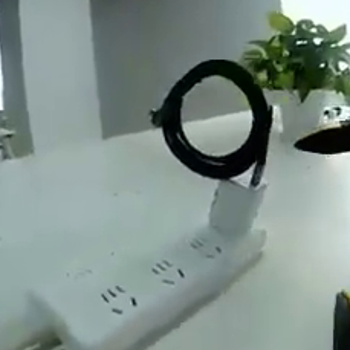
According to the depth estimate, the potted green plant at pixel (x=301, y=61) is 80 centimetres from the camera.
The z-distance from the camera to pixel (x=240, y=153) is 26 centimetres.
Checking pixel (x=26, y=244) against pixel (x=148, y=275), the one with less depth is pixel (x=148, y=275).
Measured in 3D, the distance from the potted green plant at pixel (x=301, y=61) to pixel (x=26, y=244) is 80 centimetres.
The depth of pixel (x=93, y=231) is 37 centimetres.
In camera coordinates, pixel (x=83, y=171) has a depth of 64 centimetres.
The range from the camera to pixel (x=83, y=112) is 286 centimetres.
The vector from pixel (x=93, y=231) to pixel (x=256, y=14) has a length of 240 centimetres.
